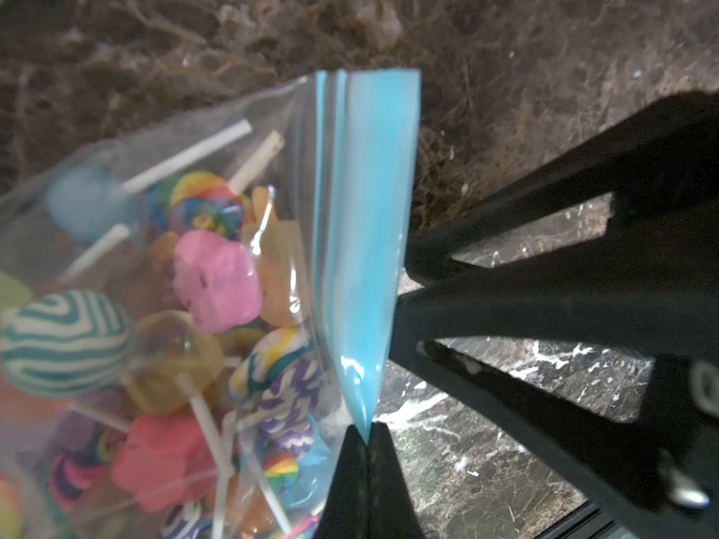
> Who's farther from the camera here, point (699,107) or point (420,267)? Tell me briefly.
Point (420,267), I'd say.
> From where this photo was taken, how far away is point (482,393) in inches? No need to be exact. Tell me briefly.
3 inches, roughly.
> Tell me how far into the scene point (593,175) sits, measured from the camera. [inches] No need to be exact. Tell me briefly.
3 inches, roughly.
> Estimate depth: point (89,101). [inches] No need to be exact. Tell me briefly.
Roughly 3 inches from the viewpoint.
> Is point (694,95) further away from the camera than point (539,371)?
nope
